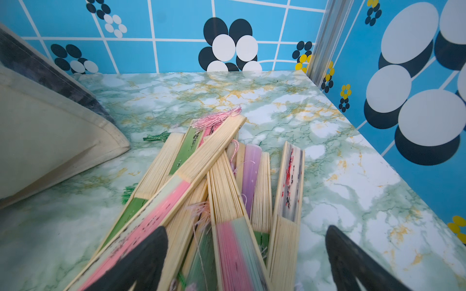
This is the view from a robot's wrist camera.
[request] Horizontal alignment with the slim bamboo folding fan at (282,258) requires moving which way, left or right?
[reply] Right
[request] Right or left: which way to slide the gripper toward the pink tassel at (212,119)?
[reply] Left
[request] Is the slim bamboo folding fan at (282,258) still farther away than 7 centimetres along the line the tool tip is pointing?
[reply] No
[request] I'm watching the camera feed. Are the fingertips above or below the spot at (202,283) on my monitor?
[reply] Above
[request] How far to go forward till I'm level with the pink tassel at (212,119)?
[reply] Approximately 7.2 inches
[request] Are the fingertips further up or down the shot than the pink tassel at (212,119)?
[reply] Down
